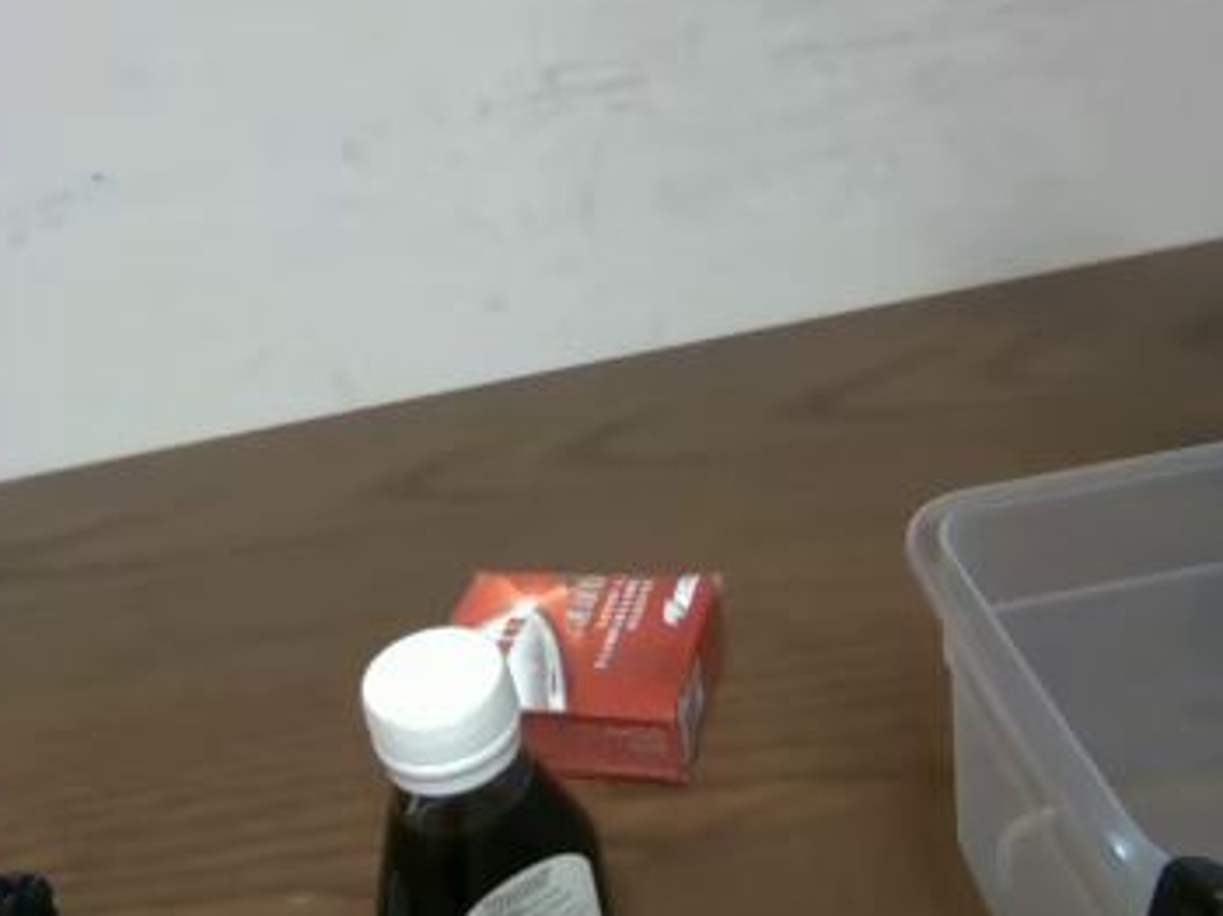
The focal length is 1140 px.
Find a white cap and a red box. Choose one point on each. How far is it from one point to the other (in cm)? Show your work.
White cap: pixel (438, 683), depth ~ 22.1 cm
Red box: pixel (609, 638), depth ~ 35.0 cm
Gap across the image ~ 3.7 cm
Depth gap = 35.0 - 22.1 = 12.9 cm
Distance = sqrt(gap across the image**2 + depth gap**2) = sqrt(3.7**2 + 12.9**2) = 13.4 cm
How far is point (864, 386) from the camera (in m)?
0.540
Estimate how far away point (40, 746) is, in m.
0.406
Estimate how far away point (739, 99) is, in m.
0.551
